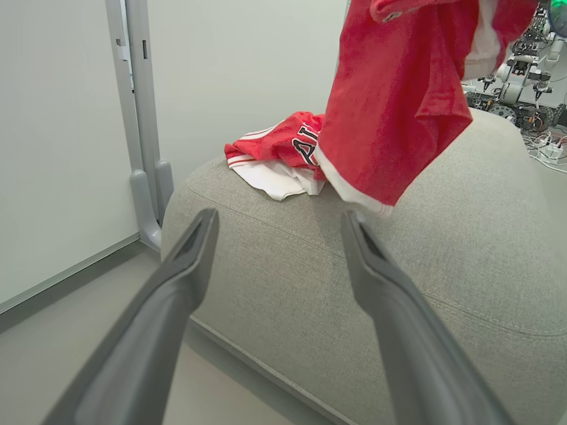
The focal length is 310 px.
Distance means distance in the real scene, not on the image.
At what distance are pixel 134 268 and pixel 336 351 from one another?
549 millimetres

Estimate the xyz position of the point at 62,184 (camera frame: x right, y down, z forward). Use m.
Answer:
(-0.398, -0.051, 0.527)

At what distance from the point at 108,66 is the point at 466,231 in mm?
621

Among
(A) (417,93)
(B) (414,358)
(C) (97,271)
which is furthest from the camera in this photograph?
(C) (97,271)

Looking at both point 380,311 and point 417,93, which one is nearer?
point 380,311

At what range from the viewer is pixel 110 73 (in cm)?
53.1

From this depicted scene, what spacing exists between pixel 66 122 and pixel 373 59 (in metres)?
0.509

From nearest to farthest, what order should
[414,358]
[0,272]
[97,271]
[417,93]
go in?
[414,358] → [417,93] → [0,272] → [97,271]

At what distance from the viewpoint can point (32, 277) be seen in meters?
0.539

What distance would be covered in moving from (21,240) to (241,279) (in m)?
0.414

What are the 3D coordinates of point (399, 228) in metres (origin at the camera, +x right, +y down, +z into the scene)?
(0.133, 0.018, 0.359)

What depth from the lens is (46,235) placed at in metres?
0.532

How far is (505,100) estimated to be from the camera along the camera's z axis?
227.8cm

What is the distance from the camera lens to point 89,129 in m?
0.534

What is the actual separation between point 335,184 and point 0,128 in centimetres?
49.2

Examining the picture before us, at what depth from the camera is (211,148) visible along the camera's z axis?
32.92 inches

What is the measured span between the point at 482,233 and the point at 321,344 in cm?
22.7

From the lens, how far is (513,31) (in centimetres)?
20.9

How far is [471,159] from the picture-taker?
54.7 centimetres

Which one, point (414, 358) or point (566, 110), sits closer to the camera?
point (414, 358)

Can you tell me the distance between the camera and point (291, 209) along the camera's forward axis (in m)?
0.387

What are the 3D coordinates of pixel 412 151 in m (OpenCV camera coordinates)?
(0.117, -0.056, 0.281)
